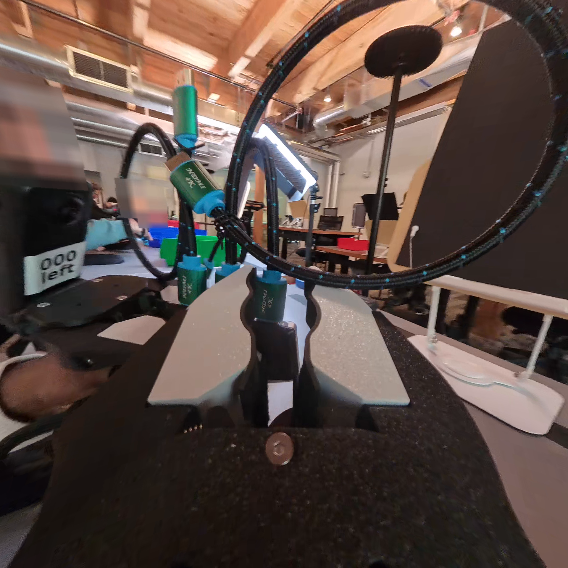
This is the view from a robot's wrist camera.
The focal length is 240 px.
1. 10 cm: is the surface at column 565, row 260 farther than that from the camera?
yes
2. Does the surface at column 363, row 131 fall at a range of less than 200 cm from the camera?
no
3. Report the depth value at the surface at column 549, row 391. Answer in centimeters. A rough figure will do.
38 cm
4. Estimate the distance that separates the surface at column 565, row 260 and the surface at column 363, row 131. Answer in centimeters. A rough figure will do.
566 cm
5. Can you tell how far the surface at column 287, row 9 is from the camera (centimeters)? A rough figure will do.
250 cm
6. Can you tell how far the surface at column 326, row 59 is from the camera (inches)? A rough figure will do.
144 in
